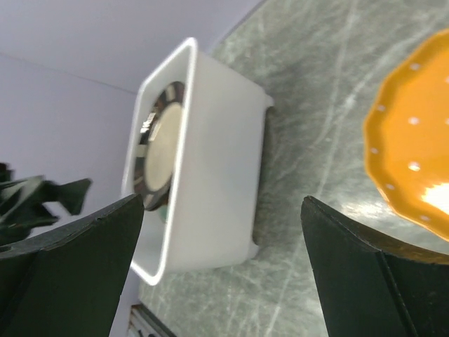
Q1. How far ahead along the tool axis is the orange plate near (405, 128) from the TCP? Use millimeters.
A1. 130 millimeters

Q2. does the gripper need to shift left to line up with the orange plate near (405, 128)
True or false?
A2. false

